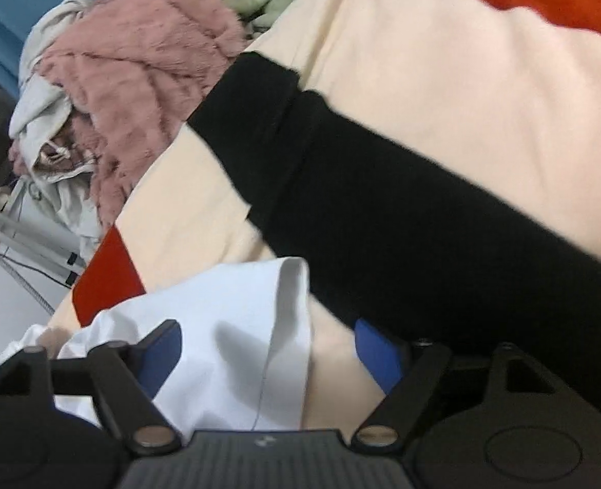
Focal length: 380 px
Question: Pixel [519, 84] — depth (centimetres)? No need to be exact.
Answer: Maybe 14 centimetres.

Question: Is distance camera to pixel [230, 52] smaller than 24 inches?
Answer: Nope.

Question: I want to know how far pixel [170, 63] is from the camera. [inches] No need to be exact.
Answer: It's 29 inches away.

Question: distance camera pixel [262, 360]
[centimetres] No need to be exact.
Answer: Maybe 14 centimetres.

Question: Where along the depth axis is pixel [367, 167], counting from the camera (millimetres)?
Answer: Around 182 millimetres.

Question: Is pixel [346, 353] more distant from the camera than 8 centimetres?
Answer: Yep.

